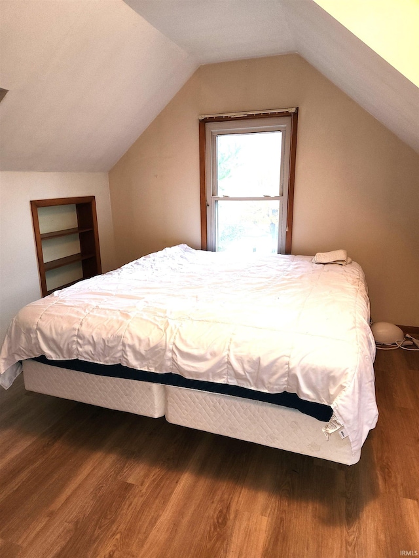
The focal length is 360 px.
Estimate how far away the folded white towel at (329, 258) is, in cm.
308.0
